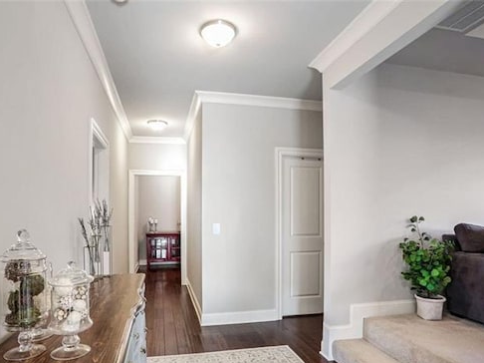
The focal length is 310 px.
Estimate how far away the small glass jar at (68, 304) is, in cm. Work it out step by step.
Edge pixels: (70, 261), (69, 359)
True size ≈ 34.8 cm
Size in the image = √((70 - 69)² + (359 - 261)²) = 98 px
Distance from the camera = focal length · true size / size in the image = 310 · 34.8 / 98 = 110.1 cm
